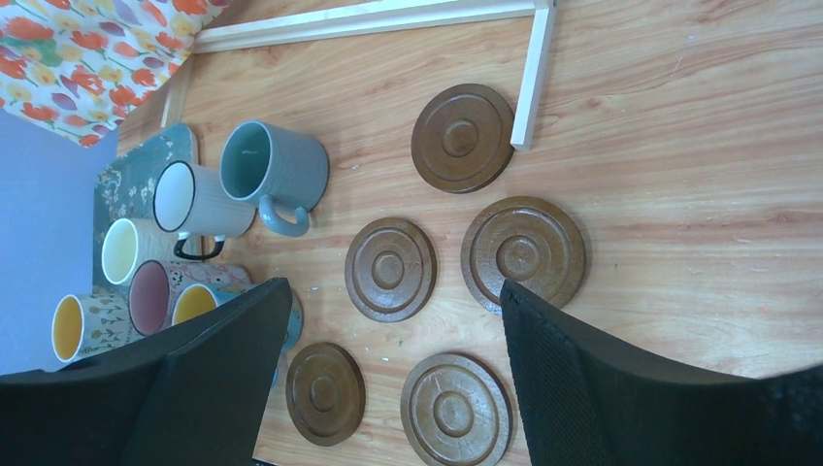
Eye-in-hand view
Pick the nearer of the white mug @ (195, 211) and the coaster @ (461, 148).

coaster

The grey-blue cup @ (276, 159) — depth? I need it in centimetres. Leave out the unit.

44.3

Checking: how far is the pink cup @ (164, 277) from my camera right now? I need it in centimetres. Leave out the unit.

46.6

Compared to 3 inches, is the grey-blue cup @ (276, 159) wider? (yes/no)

Yes

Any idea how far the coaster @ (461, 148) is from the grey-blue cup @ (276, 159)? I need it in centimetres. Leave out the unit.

19.6

